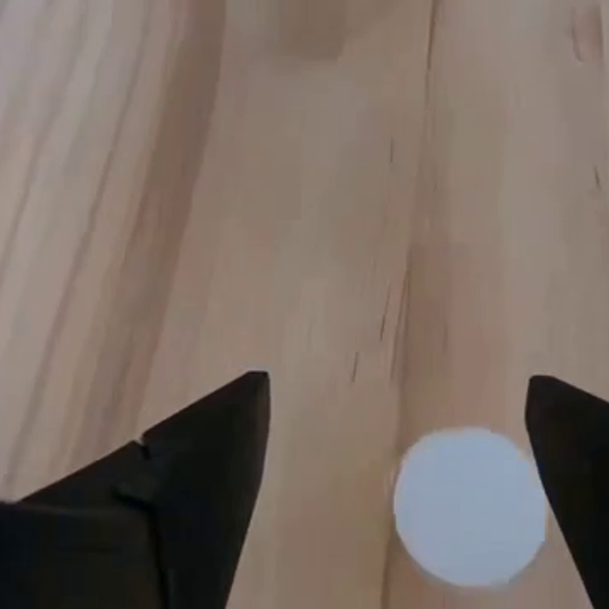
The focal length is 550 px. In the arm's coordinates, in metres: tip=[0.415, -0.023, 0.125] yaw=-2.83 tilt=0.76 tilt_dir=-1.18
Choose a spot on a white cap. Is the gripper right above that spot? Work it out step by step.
White cap: pixel (471, 504)
Where the gripper would land: (408, 454)
Error right in the picture ≈ 0.018 m
Error up in the picture ≈ -0.014 m
Picture right, in the arm's axes = (cos(yaw), sin(yaw)) = (cos(-2.83), sin(-2.83)) = (-0.952, -0.307)
Picture up, in the arm's axes = (-sin(yaw), cos(yaw)) = (0.307, -0.952)
Move = error right × picture right + error up × picture up = 0.018 × (-0.952, -0.307) + (-0.014) × (0.307, -0.952) = (-0.021, 0.008) m
New position = tip + move = (0.415, -0.023) + (-0.021, 0.008) = (0.394, -0.015) m
Length of the move = √((-0.021)² + 0.008²) = 0.022 m
Lined up (within 0.02 m)? 0.022 ≥ 0.02, so no
